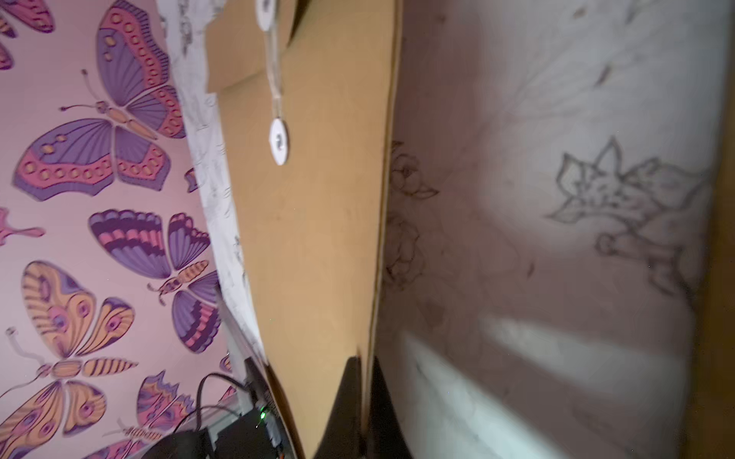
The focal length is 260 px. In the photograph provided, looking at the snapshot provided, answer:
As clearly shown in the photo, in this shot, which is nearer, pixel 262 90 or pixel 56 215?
pixel 262 90

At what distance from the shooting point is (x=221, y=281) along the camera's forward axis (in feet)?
1.51

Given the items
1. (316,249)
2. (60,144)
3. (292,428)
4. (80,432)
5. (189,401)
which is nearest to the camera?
(316,249)

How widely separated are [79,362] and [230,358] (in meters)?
0.24

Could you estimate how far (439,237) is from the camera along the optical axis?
8.9cm

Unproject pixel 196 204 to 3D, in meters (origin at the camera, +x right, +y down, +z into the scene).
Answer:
(-0.321, -0.037, 0.502)

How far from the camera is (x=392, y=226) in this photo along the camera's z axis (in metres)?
0.10

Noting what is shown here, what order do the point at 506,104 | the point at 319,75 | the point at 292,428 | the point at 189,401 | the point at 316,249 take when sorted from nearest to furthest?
the point at 506,104, the point at 319,75, the point at 316,249, the point at 292,428, the point at 189,401

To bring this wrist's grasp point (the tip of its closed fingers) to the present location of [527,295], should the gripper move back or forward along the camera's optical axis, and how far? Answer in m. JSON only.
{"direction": "back", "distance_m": 0.024}

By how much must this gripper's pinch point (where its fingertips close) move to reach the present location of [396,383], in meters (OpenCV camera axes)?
(0.017, 0.022, 0.031)

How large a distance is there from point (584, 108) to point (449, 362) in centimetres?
8.5

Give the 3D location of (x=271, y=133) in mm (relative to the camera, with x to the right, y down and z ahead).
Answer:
(-53, -51, 154)

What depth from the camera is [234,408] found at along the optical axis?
0.66m

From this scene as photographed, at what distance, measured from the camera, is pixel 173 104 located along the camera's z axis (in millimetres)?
444

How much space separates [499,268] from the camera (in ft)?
0.25

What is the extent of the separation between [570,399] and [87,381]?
696 mm

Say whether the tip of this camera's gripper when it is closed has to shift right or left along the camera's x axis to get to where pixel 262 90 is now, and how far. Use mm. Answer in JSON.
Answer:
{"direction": "left", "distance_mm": 59}

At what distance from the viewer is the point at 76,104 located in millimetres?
373

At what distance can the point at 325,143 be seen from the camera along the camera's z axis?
0.11 meters

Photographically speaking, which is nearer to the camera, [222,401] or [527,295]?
[527,295]

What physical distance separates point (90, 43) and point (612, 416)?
2.013 ft

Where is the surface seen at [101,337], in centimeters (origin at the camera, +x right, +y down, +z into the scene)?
(-45.6, 18.4, 45.2)

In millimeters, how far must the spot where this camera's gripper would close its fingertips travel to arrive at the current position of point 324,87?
103

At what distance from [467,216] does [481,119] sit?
2.6cm

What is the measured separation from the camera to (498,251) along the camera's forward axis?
0.07 m

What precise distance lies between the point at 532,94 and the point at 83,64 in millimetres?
567

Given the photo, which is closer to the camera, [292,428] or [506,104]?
[506,104]
